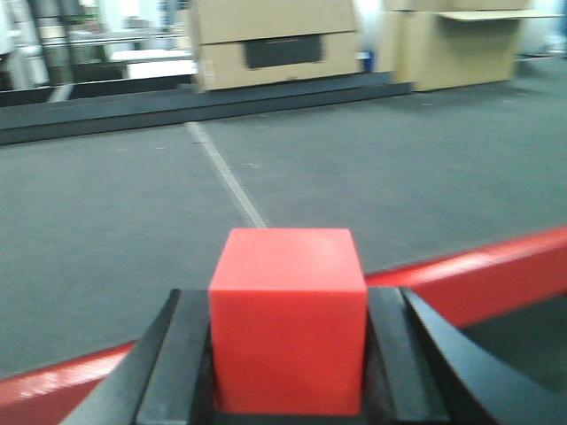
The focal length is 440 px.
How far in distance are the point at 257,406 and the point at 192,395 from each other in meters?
0.033

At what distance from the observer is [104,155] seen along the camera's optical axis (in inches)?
41.35

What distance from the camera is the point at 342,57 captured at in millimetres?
1069

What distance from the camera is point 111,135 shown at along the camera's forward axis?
1.104 metres

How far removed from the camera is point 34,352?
0.479 m

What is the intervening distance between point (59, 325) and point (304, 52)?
0.805m

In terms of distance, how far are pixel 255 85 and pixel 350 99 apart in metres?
0.235

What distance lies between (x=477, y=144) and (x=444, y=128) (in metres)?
0.104

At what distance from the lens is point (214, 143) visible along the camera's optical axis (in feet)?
3.566

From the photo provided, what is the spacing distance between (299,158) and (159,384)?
937 mm

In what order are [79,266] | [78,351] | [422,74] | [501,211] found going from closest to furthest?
[78,351] < [79,266] < [501,211] < [422,74]

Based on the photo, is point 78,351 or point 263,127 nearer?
point 78,351

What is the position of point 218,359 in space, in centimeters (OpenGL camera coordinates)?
(-1.4, -3.6, -9.7)

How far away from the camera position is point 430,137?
3.607 ft

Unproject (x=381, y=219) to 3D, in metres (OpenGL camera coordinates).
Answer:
(0.162, -0.037, -0.728)

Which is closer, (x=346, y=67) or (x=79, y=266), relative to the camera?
(x=79, y=266)

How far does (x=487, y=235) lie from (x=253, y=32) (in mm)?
710

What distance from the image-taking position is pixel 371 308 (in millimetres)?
98

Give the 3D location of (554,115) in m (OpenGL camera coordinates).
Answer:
(0.699, 0.211, -1.142)

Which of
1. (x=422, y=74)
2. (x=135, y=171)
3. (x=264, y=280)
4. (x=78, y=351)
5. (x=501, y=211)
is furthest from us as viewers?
(x=422, y=74)

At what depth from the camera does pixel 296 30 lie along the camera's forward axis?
1.060 m

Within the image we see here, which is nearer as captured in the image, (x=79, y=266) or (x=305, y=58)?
(x=79, y=266)

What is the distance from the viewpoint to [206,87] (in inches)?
42.05
